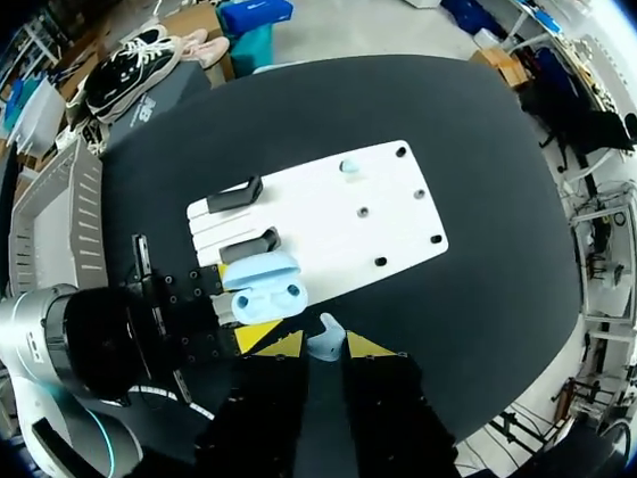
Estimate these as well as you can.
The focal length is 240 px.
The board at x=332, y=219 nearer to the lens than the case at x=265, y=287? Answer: Nope.
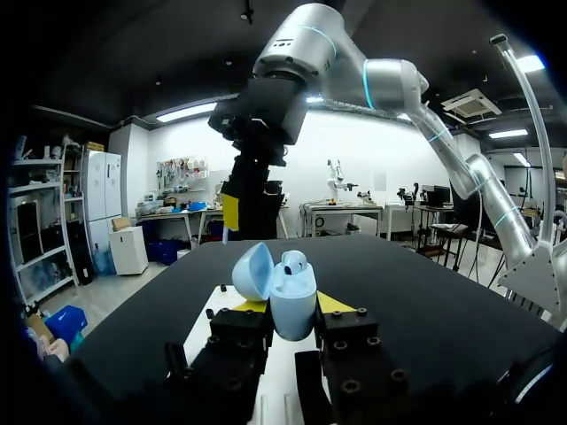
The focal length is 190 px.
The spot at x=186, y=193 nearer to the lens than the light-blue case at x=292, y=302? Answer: Nope.
